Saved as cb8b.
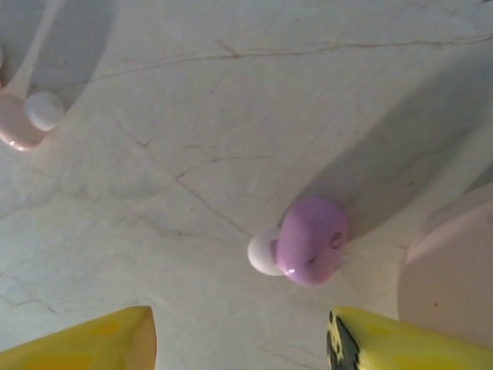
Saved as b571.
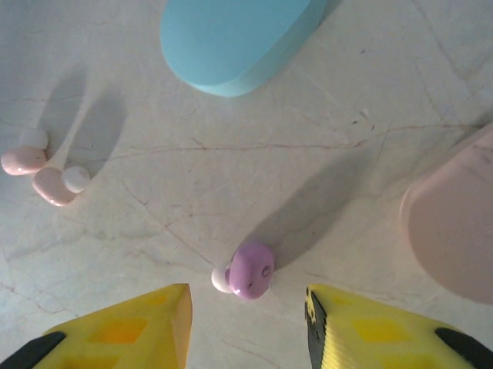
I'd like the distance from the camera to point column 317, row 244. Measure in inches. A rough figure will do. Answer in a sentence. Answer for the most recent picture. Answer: Point column 317, row 244 sits 4 inches from the camera.
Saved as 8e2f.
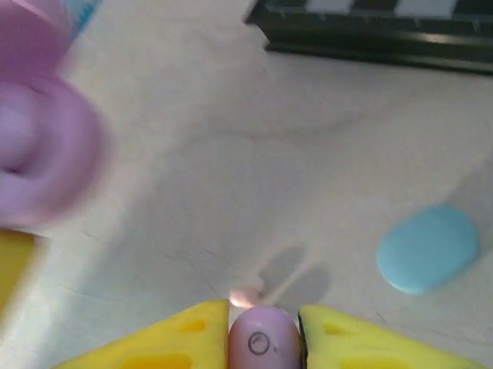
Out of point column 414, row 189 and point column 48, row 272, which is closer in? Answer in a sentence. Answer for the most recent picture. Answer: Depth-wise, of point column 414, row 189 and point column 48, row 272, the nearer is point column 414, row 189.
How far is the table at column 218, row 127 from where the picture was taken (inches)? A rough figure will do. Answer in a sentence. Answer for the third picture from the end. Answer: Measured from the camera, the table at column 218, row 127 is 5 inches away.
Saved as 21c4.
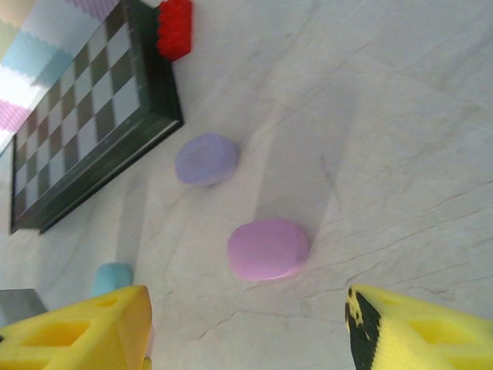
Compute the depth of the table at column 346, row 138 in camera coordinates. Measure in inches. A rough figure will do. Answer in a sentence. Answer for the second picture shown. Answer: The distance from the camera to the table at column 346, row 138 is 4 inches.
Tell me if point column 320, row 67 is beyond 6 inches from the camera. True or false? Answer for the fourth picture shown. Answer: true
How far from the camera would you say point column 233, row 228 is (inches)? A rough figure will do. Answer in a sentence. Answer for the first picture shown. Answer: The camera's distance to point column 233, row 228 comes out to 5 inches.
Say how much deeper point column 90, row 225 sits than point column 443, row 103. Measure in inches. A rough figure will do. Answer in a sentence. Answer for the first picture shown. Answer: Along the depth axis, point column 90, row 225 lies beyond point column 443, row 103 by 2 inches.
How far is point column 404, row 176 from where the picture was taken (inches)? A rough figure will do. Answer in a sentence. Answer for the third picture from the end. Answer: The distance between the lens and point column 404, row 176 is 4 inches.
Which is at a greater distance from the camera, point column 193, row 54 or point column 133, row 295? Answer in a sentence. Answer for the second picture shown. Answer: Ranking point column 193, row 54 and point column 133, row 295 by depth, the farther comes out as point column 133, row 295.
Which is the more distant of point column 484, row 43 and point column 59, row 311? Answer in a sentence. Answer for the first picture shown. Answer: Between point column 484, row 43 and point column 59, row 311, the one lying at greater depth is point column 59, row 311.
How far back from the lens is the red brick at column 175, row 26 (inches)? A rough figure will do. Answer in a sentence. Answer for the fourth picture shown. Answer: The estimated depth of the red brick at column 175, row 26 from the camera is 13 inches.
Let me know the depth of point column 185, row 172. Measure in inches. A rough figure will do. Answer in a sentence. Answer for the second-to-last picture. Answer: From the lens, point column 185, row 172 is about 17 inches away.
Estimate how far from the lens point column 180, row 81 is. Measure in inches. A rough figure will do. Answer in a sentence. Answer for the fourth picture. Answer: Point column 180, row 81 lies at roughly 13 inches from the camera.
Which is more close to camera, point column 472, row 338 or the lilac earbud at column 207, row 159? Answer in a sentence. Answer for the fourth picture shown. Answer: Checking point column 472, row 338 against the lilac earbud at column 207, row 159, the one with less depth is point column 472, row 338.
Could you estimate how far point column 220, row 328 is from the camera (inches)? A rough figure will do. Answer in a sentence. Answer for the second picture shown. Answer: The camera is separated from point column 220, row 328 by 5 inches.
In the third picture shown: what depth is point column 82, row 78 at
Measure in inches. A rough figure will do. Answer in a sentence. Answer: The depth of point column 82, row 78 is 23 inches.
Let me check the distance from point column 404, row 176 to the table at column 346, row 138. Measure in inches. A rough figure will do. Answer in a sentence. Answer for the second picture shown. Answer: The distance from point column 404, row 176 to the table at column 346, row 138 is 1 inch.
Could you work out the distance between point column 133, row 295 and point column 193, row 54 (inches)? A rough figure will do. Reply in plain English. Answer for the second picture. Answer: Straight-line distance, point column 133, row 295 to point column 193, row 54: 4 inches.
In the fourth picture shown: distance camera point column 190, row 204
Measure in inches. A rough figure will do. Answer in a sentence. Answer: Point column 190, row 204 sits 12 inches from the camera.
